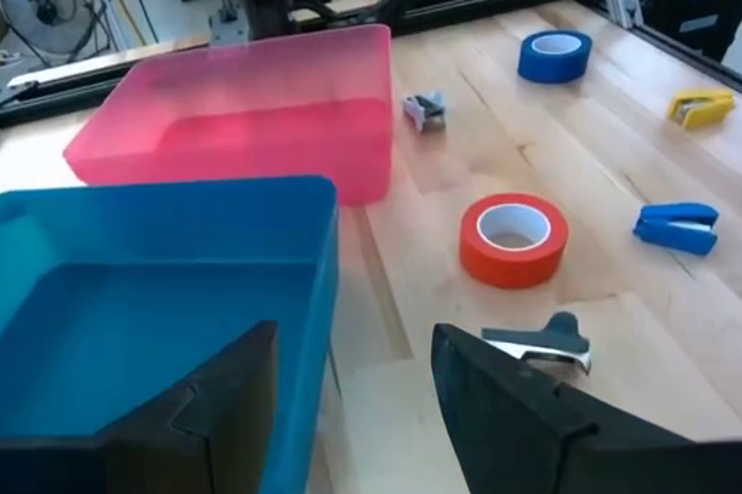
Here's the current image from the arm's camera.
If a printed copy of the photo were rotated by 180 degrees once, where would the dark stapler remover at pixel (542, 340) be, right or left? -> Left
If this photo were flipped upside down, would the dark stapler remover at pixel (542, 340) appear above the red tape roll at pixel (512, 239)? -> Yes
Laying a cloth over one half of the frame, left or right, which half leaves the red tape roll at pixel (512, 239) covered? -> Right
